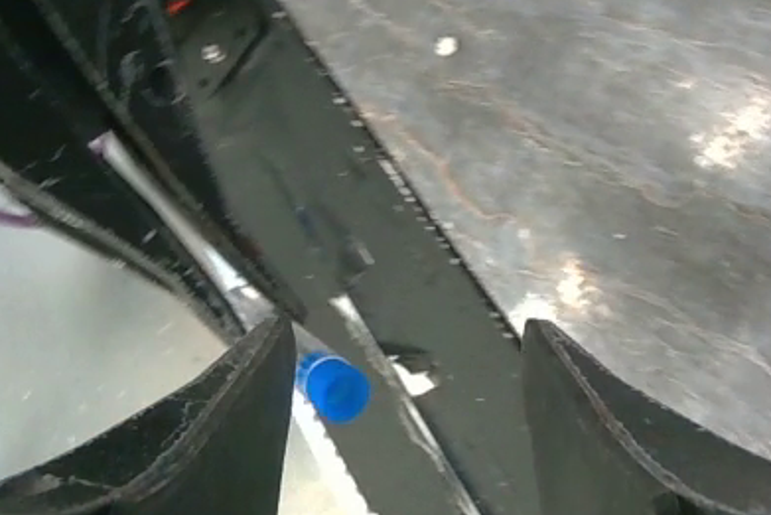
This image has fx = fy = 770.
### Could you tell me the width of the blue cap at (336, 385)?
Something like 0.5 in.

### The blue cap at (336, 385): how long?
Estimated 0.7 in.

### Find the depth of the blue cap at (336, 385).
About 6.9 in from the camera.

